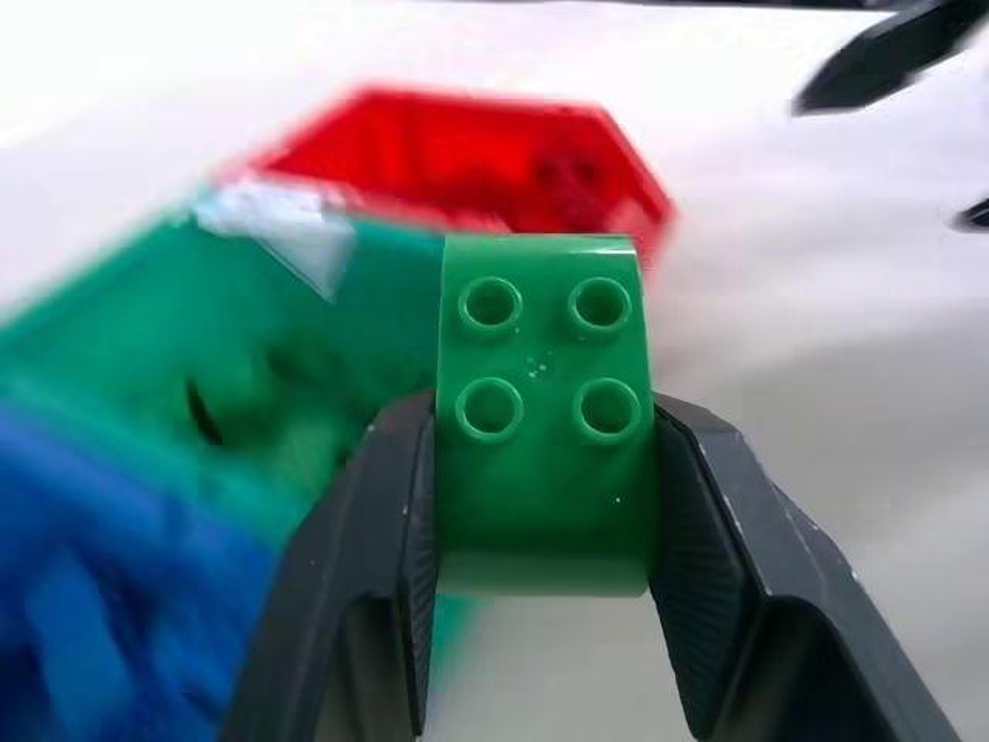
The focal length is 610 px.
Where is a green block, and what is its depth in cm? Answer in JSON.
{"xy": [547, 509], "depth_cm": 7.9}
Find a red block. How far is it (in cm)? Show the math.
Location: (444, 161)
Edges: (293, 134), (658, 188)
Apparent size = √((658 − 293)² + (188 − 134)²) = 369 px
Actual size ≈ 18.3 cm
Depth = focal length × actual size ÷ apparent size = 610 × 18.3 ÷ 369 = 30.3 cm
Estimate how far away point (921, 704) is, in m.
0.050
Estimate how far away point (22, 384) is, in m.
0.177
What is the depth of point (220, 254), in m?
0.226
